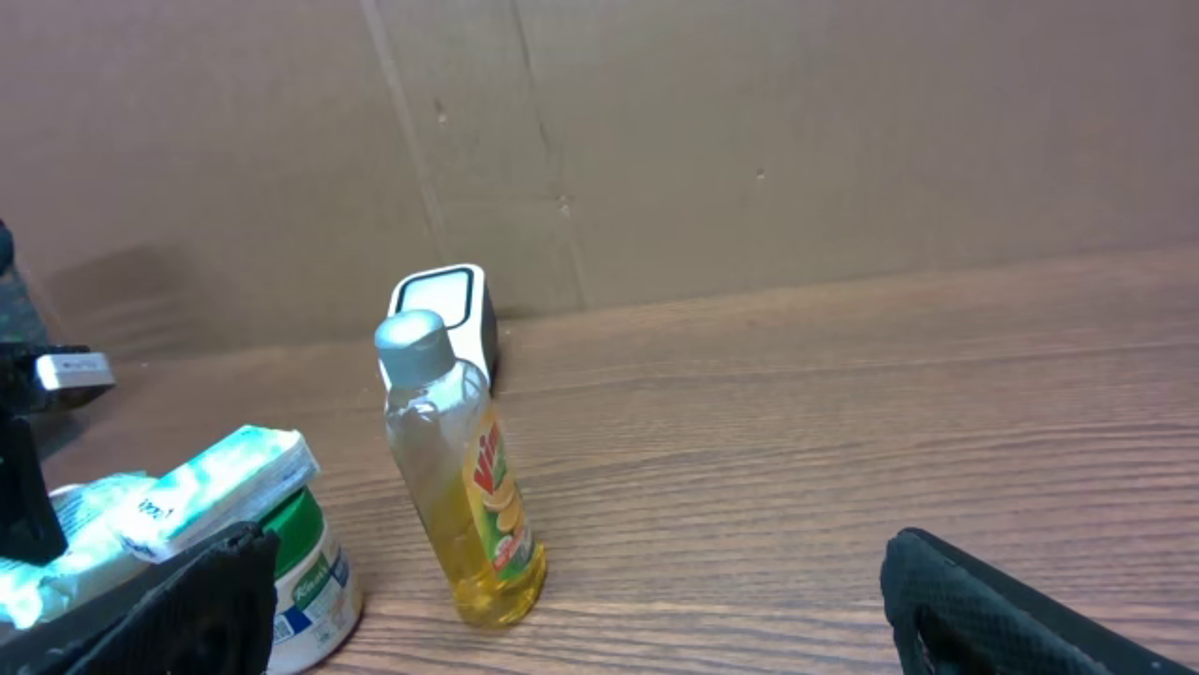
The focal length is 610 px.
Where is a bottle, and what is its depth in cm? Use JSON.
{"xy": [443, 428], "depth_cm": 26.2}
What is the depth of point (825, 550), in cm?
31.2
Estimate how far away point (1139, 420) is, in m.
0.348
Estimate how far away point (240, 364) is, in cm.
72.4
